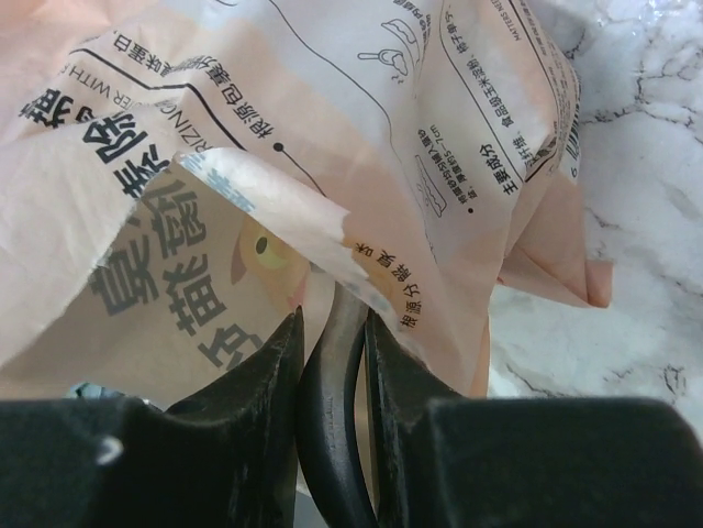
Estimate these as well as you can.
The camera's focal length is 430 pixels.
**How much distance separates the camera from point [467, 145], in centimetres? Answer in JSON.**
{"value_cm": 14.7}

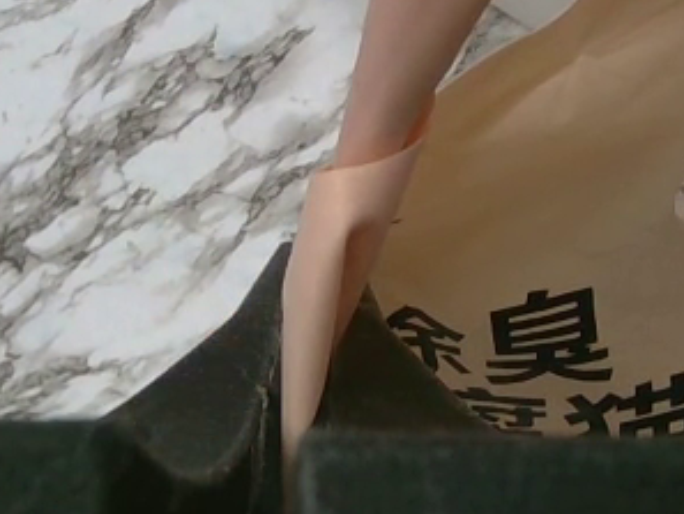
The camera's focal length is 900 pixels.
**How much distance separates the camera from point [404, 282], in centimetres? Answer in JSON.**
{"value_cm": 14.9}

